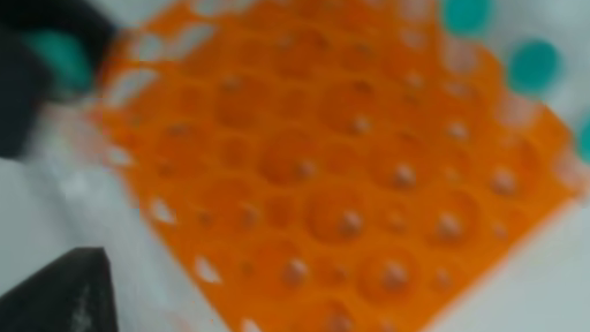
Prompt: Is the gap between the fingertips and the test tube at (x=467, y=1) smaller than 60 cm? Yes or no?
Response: Yes.

